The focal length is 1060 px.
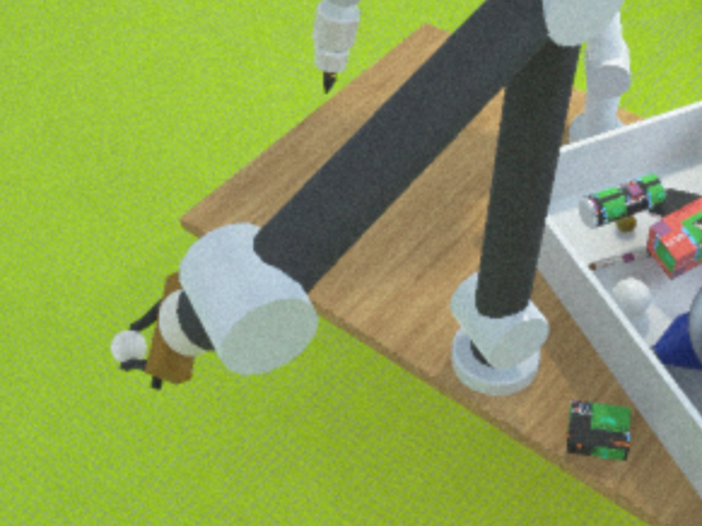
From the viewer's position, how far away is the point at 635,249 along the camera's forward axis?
5.784 feet

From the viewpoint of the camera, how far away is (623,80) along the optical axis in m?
1.788

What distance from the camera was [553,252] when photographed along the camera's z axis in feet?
5.468

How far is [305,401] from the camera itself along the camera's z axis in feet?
7.795

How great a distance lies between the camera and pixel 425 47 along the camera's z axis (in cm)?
216.3

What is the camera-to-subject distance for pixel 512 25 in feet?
3.552

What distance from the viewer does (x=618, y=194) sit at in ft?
5.465

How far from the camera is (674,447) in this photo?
58.53 inches

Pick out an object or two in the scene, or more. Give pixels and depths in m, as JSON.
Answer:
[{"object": "box", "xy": [599, 430], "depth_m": 1.507}]
